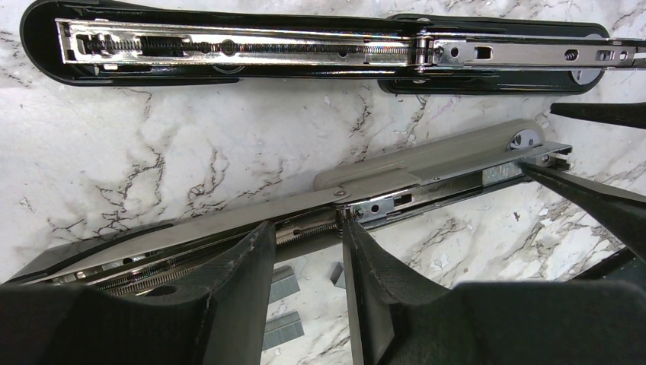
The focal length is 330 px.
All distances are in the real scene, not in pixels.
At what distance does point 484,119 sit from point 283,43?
0.134 m

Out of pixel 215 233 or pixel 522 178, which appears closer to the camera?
pixel 215 233

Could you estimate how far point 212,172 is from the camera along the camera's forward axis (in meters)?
0.157

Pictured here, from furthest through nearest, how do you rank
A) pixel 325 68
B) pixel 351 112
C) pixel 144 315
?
pixel 351 112, pixel 325 68, pixel 144 315

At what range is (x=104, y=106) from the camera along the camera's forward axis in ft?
0.442

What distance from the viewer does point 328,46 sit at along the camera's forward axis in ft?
0.432

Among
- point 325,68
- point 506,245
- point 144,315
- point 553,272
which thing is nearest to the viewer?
point 144,315

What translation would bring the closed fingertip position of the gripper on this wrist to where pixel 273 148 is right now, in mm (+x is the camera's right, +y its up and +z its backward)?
(-19, 37, -14)

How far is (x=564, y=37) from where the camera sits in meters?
0.164

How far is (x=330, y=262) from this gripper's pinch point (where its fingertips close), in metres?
0.055

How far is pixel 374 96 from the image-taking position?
17.1 cm

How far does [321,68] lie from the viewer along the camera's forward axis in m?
0.134

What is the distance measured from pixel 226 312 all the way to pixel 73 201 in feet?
0.385

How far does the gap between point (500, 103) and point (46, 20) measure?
0.706ft

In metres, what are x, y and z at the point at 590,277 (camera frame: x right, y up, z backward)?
(0.232, -0.081, -0.286)

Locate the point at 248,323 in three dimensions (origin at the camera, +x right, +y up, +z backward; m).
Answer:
(-0.021, -0.038, -0.090)

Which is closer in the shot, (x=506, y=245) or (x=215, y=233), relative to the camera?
(x=215, y=233)

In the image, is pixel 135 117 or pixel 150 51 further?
pixel 135 117

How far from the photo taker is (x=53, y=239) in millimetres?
144

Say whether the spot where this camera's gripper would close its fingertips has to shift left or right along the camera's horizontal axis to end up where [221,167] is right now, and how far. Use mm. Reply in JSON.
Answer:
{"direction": "left", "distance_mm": 43}

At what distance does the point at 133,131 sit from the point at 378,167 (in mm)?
118

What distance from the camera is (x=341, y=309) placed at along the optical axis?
0.210 m

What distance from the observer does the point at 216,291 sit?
7.0 centimetres

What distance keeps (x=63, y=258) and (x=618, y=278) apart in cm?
40.8

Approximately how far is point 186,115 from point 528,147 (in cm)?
18.8

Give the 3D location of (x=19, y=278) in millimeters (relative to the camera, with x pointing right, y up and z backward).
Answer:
(-117, -35, -124)

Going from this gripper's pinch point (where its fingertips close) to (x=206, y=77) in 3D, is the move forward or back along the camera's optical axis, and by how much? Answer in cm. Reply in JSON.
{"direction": "back", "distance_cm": 2.6}
